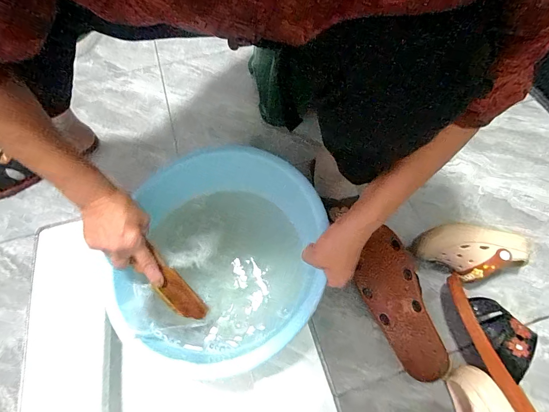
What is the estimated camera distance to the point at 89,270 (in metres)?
0.559

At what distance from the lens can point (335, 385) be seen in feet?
1.503

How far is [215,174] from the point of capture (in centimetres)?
53.6

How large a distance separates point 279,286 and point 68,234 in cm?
41.2

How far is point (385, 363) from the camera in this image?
0.469 meters

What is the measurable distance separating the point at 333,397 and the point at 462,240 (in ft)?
0.993

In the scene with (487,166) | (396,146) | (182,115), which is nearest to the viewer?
(396,146)

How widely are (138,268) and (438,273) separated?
473mm

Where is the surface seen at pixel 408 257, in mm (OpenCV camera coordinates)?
(203, 77, 472)

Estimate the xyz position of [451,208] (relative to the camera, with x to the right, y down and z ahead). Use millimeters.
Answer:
(328, 5, 582)

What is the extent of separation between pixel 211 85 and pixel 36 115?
48.1 cm

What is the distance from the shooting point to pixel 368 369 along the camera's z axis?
0.467m

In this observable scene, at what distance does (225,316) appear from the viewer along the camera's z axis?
466 millimetres

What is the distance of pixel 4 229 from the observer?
1.907ft

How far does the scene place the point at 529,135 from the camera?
26.78 inches

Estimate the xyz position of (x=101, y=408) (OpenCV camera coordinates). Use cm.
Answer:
(-25.2, 29.3, 45.5)

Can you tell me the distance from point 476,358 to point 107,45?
1.042 meters

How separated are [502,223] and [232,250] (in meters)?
0.483

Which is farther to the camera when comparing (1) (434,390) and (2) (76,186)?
(1) (434,390)

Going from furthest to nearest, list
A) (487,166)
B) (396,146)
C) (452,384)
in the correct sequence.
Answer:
1. (487,166)
2. (452,384)
3. (396,146)

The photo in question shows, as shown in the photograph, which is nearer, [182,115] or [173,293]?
[173,293]

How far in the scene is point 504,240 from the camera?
480mm

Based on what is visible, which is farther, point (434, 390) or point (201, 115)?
point (201, 115)
